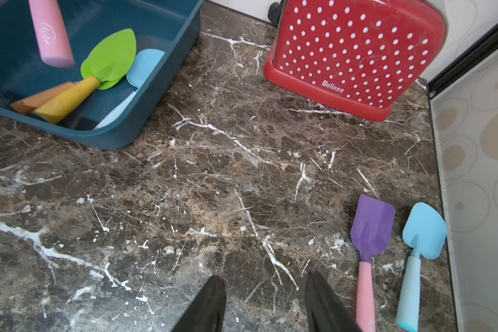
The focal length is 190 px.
> what's the forward distance to the purple shovel near <373, 221> from the fingertips along the tool axis
The purple shovel near <373, 221> is 19.7 cm ahead.
> what's the forward distance to the outer pale-blue shovel near <425, 226> from the fingertips along the tool axis
The outer pale-blue shovel near <425, 226> is 20.6 cm ahead.
> How far to the left or right of where the gripper is pointing is the purple shovel near <373, 221>?
Roughly 17.9 cm right for the purple shovel near <373, 221>.
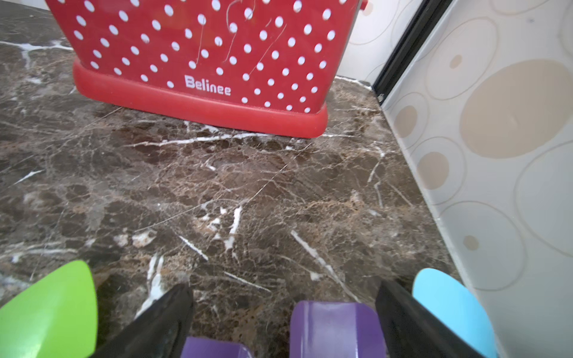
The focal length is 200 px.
> what's the forward distance to the red dotted toaster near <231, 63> from the fingertips along the tool axis
The red dotted toaster is 14.4 cm ahead.
> How far to the left or right of where the gripper is pointing is the red dotted toaster?
Roughly 5.1 cm left for the red dotted toaster.
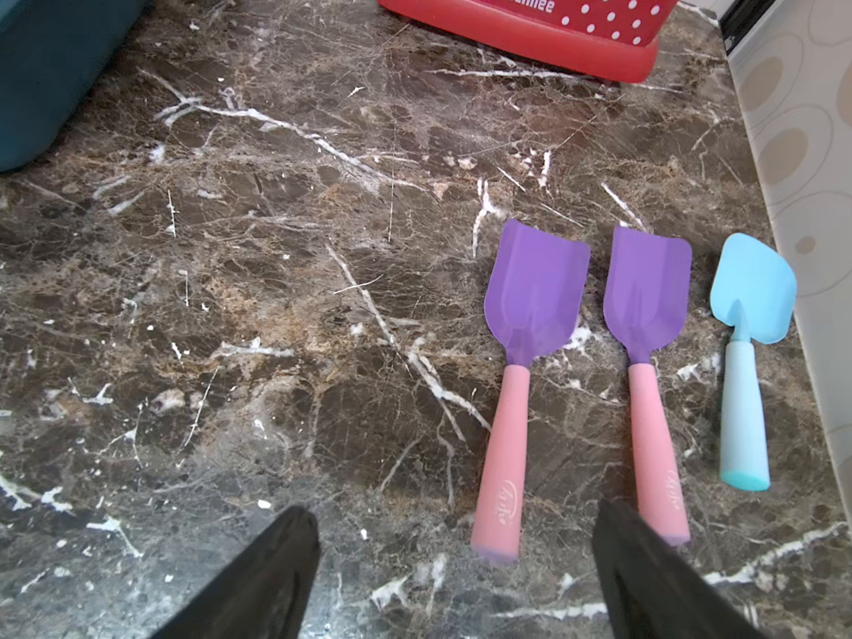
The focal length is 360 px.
> what's the forward distance to the light blue shovel near <754, 280> from the fingertips along the tool axis
The light blue shovel near <754, 280> is 21.7 cm ahead.
> How far to the left or right of where the gripper is pointing is the light blue shovel near <754, 280>?
Roughly 24.4 cm right for the light blue shovel near <754, 280>.
